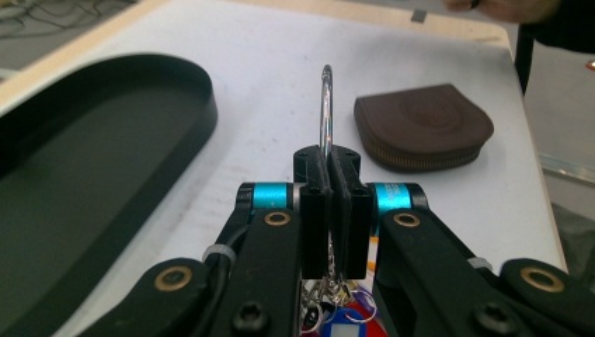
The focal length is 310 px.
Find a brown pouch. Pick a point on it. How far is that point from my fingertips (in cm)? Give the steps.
Where the fingertips would meet: pixel (325, 185), depth ≈ 11.2 cm
Brown pouch: pixel (427, 129), depth ≈ 24.7 cm
Ahead = object depth − fingertip depth = 24.7 − 11.2 = 13.5 cm
Right of the fingertips ≈ 9.6 cm
Down from the fingertips ≈ -3.7 cm
Distance = √(ahead² + right² + down²) = √(13.5² + 9.6² + (-3.7)²) = 17.0 cm
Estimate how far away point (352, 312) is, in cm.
17.7
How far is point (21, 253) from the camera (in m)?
0.201
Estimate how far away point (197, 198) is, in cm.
23.2
